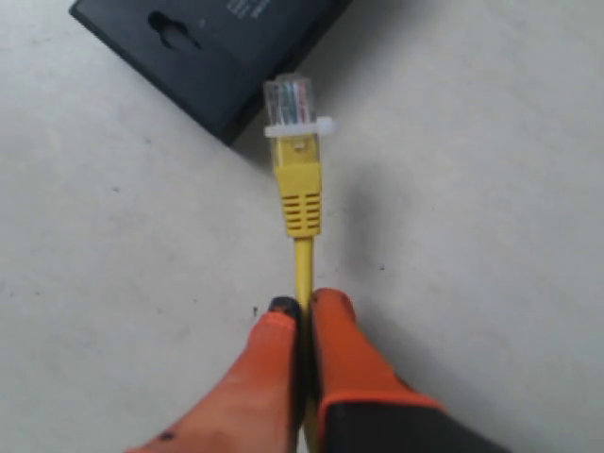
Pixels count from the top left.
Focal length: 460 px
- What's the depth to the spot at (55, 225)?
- Somewhere near 14.8 cm.
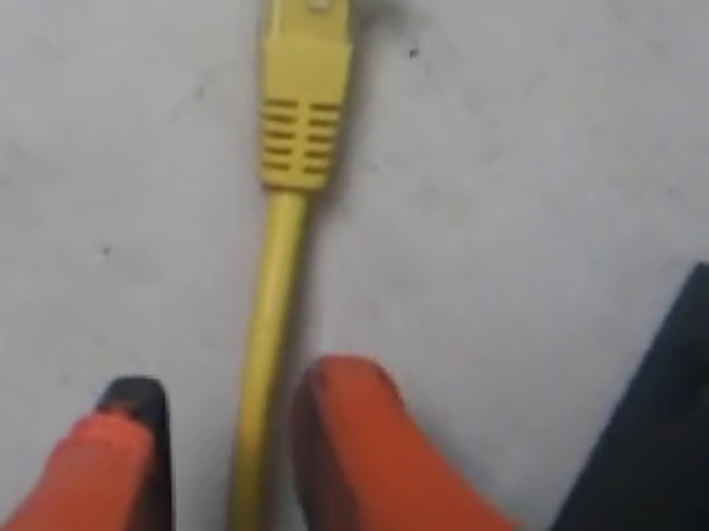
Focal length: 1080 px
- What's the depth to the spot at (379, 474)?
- Somewhere near 9.4 cm.
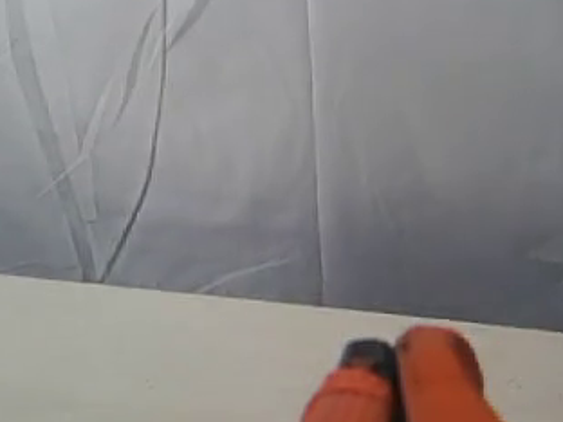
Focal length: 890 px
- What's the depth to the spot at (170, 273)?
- Somewhere near 93.0 cm.
